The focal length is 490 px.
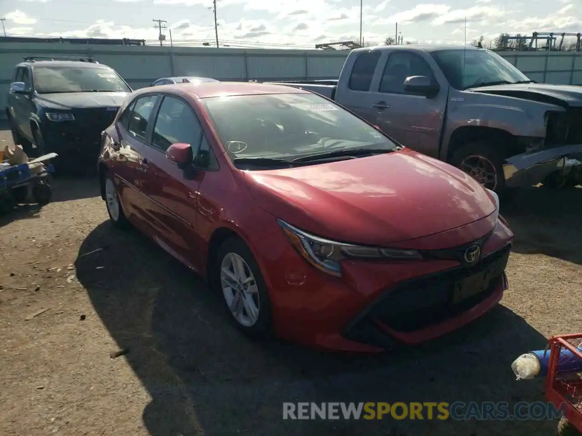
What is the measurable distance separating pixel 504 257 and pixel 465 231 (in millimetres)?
477

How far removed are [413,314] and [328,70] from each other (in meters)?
25.0

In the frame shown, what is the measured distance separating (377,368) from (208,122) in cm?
209

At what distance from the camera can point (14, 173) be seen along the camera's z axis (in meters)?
6.16

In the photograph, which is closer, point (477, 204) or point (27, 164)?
point (477, 204)

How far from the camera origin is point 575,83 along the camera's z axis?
28.6 meters

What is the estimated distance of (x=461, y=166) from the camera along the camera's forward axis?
5.94 meters

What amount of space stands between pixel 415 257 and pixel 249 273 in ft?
3.45

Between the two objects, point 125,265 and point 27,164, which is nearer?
point 125,265

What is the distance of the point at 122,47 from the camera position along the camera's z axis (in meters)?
21.5

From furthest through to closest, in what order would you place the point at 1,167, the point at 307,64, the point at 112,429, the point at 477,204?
the point at 307,64
the point at 1,167
the point at 477,204
the point at 112,429

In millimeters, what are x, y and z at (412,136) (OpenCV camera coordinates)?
(1609, -1080, 6441)

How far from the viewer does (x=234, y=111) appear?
3818mm

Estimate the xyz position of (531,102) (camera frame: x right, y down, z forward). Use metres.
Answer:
(2.65, -1.27, 5.37)

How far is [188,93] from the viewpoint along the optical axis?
4012 millimetres

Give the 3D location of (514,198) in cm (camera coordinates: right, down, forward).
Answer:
(277, -25, 605)

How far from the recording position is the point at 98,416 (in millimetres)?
2607

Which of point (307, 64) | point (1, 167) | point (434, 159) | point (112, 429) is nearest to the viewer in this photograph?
point (112, 429)

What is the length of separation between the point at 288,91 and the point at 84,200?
3963 mm

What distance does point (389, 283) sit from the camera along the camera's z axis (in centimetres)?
255

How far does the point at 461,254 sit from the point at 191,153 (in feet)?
6.51

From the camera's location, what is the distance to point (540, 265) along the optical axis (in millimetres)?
4355

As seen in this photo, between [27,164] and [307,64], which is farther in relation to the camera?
[307,64]
